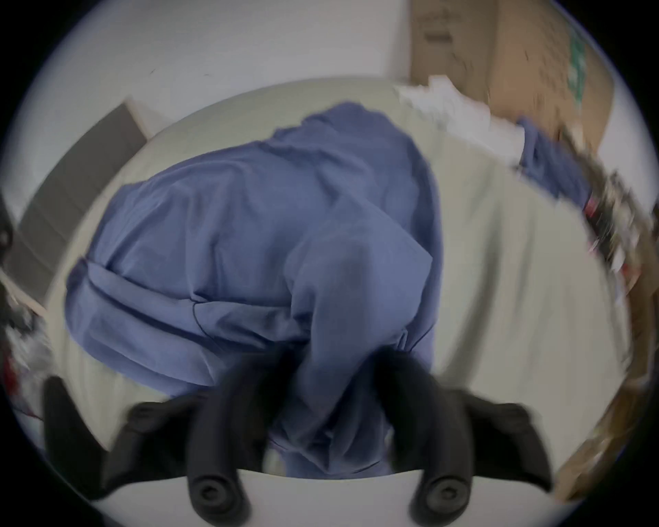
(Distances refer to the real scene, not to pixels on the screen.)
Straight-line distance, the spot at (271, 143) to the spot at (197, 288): 0.209 metres.
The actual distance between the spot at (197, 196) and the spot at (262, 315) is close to 0.188 metres.
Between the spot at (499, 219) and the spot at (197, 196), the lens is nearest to the spot at (499, 219).
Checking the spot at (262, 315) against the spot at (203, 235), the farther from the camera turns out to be the spot at (203, 235).
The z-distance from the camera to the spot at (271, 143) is 0.229 metres.
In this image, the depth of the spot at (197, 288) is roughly 0.143 metres.
